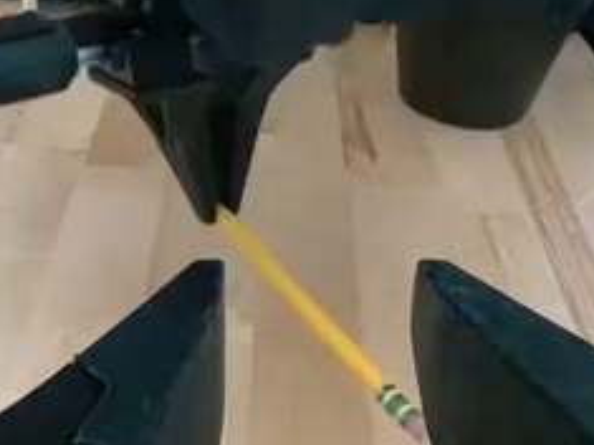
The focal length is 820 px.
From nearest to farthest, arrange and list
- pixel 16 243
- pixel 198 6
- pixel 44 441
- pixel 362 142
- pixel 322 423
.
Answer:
1. pixel 44 441
2. pixel 198 6
3. pixel 322 423
4. pixel 16 243
5. pixel 362 142

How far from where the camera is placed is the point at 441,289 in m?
0.094

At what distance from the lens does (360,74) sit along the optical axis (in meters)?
0.544

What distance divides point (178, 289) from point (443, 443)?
0.110ft

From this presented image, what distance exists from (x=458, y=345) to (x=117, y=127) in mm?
409

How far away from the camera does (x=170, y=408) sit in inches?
2.77

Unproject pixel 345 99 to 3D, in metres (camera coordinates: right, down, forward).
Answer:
(0.029, -0.078, 0.519)

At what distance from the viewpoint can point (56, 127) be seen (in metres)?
0.464

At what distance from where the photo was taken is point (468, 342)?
83 millimetres

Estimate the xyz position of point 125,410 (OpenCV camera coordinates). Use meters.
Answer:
(-0.014, 0.015, 0.067)

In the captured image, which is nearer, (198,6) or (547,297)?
(198,6)

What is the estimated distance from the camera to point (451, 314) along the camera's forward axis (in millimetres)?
89

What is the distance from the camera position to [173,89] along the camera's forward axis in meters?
0.287

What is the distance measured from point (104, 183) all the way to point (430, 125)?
0.201 metres

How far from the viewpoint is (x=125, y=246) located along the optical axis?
39.1cm

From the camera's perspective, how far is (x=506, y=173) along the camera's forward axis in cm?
47.0

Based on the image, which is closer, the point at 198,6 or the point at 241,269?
the point at 198,6

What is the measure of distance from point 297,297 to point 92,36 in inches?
6.04

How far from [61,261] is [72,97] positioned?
15.2 cm

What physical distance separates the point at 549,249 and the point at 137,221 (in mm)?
206

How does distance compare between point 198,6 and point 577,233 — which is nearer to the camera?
point 198,6

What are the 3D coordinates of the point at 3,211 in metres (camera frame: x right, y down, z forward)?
(-0.148, -0.006, 0.402)

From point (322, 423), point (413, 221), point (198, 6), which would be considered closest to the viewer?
point (198, 6)
